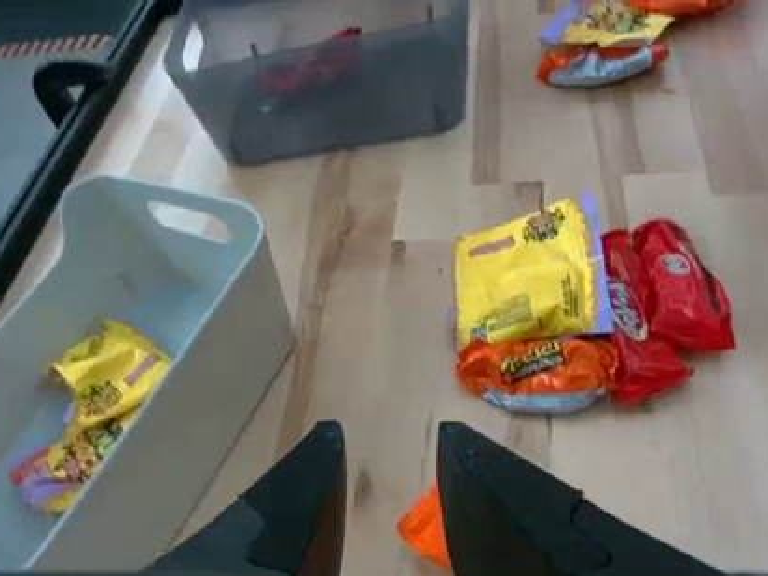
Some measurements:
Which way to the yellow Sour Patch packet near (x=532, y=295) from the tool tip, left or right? Right.
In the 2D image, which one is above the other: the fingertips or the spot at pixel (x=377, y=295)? The spot at pixel (x=377, y=295).
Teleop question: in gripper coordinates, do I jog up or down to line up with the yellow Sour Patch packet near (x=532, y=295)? Down.
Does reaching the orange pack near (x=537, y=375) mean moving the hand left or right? Right.
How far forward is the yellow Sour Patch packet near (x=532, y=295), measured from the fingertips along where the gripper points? ~7.1 inches.
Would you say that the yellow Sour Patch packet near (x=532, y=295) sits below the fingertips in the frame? No.
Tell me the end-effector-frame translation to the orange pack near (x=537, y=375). 3.2 inches to the right, 2.1 inches down, 6.2 inches forward.
